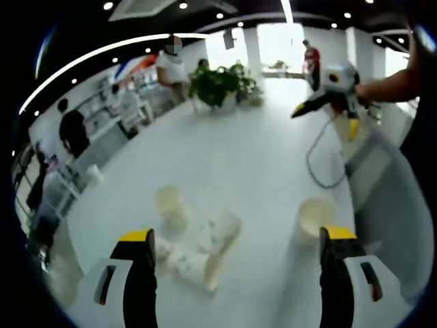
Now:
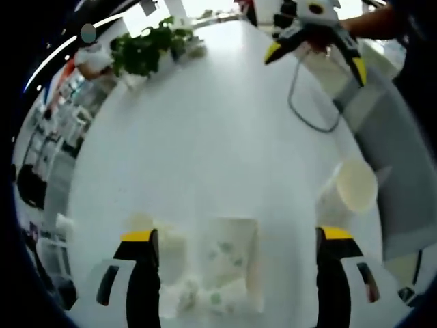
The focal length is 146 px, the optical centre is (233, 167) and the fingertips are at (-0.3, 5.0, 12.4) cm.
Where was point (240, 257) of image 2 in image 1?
[217, 237]
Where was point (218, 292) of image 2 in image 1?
[188, 254]
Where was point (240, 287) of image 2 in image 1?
[205, 256]
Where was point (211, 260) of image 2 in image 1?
[198, 232]
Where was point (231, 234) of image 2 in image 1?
[220, 218]
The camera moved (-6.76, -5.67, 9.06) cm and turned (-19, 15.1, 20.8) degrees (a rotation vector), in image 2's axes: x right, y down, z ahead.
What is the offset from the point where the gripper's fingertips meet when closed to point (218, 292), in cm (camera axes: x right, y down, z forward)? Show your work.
Match in image 1: (188, 254)
Lens distortion: too large to triangulate
Estimated depth ≈ 13.8 cm
Right of the camera ≈ -1.9 cm
Down from the camera ≈ 16.2 cm
From the fingertips = (right, down, depth) − fingertips = (-1.9, 16.2, 13.8) − (-0.3, 5.0, 12.4) = (-1.6, 11.2, 1.4) cm
If I closed now, would that point be between the fingertips? no
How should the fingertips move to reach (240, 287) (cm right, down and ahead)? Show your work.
Match in image 1: (205, 256)
Lens distortion: too large to triangulate
Estimated depth ≈ 13.3 cm
Right of the camera ≈ 0.8 cm
Down from the camera ≈ 14.5 cm
From the fingertips = (right, down, depth) − fingertips = (0.8, 14.5, 13.3) − (-0.3, 5.0, 12.4) = (1.1, 9.5, 0.9) cm
If I closed now, would that point be between the fingertips? no
